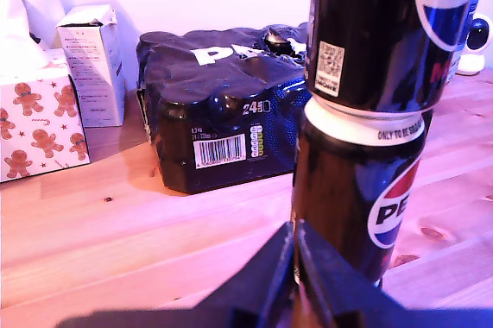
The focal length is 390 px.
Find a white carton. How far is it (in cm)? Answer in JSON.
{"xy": [92, 66], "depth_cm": 52.7}
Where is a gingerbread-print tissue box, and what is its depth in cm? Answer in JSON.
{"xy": [34, 123], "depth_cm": 44.7}
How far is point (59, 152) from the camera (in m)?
0.479
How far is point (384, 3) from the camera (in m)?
0.140
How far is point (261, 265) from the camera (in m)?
0.099
